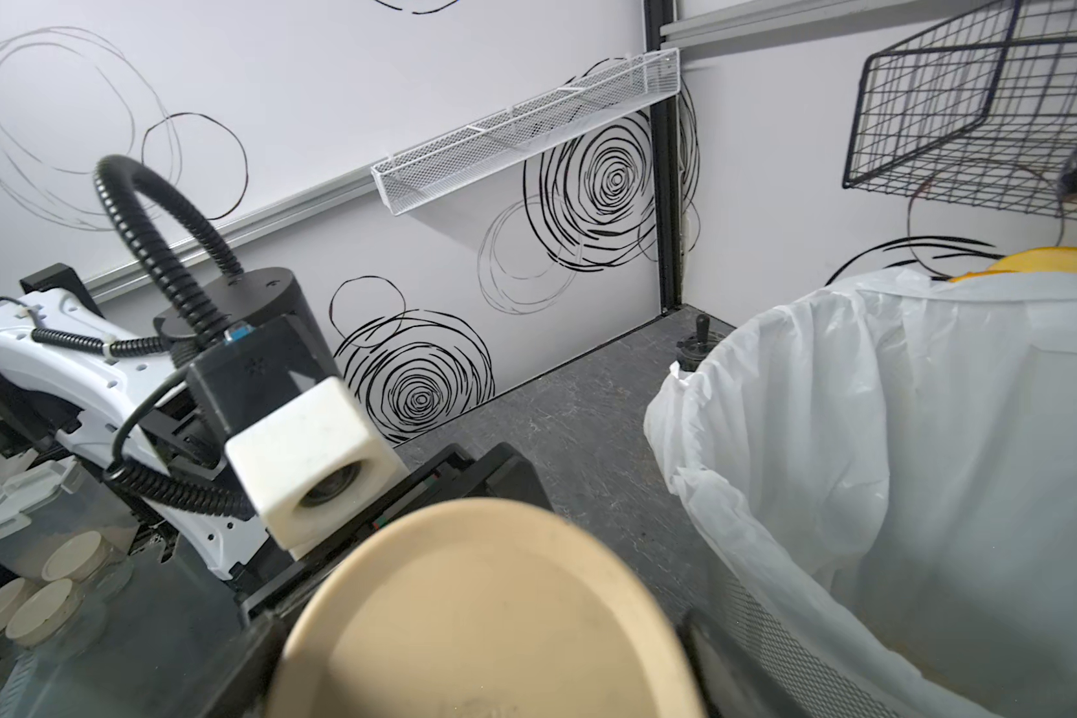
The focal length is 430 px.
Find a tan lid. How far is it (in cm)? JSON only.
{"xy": [482, 651], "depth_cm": 8.5}
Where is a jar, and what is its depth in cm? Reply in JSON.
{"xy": [85, 559], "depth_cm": 64.6}
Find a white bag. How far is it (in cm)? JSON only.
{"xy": [883, 443], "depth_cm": 29.9}
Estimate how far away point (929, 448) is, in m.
0.293
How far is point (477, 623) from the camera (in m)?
0.087
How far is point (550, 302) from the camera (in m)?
0.822
